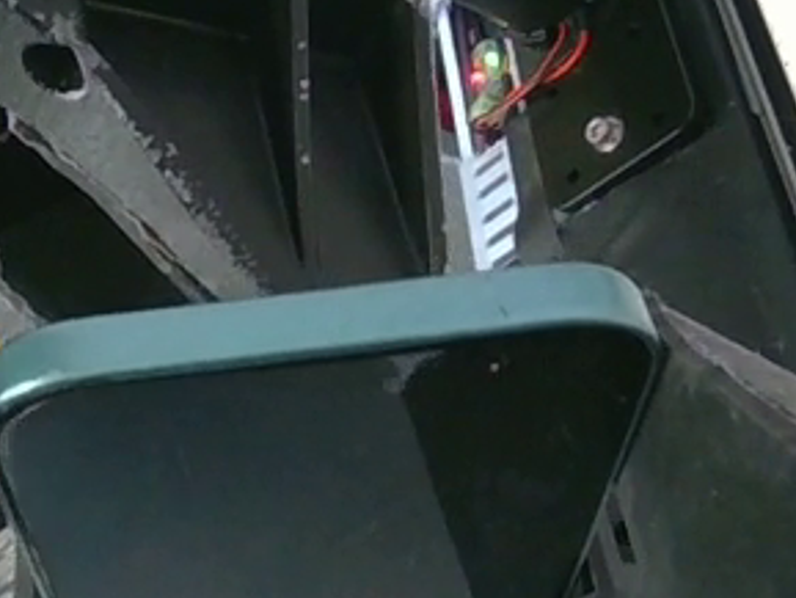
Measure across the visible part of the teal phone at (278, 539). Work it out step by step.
Physical size ≈ 6.8 cm
Edge pixels: (34, 568), (600, 502)
Size in the image = √((600 − 34)² + (568 − 502)²) = 570 px
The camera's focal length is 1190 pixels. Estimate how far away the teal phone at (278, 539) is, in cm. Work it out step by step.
Depth = focal length × physical size / size in the image = 1190 × 6.8 / 570 = 14.2 cm
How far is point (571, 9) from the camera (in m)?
0.466
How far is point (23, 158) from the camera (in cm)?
20.7
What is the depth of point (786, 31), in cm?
38.7
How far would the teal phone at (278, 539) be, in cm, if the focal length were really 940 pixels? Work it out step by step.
Depth = focal length × physical size / size in the image = 940 × 6.8 / 570 = 11.2 cm
